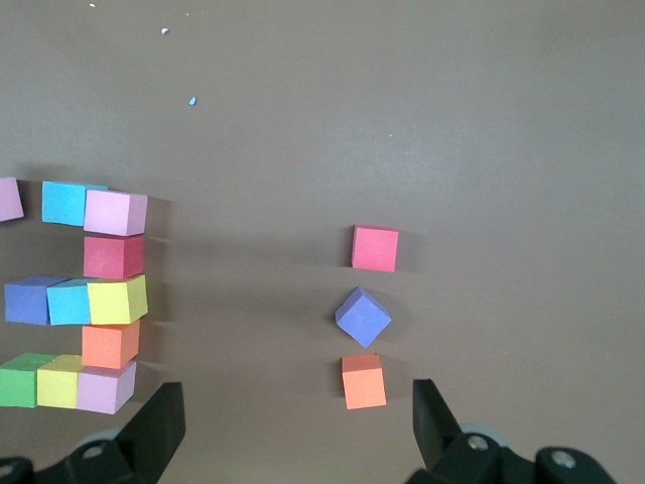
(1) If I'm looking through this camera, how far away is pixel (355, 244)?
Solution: The depth is 55.6 centimetres.
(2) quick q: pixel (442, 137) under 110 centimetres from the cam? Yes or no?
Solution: Yes.
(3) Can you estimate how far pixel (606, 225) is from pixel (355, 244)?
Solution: Approximately 39.9 centimetres.
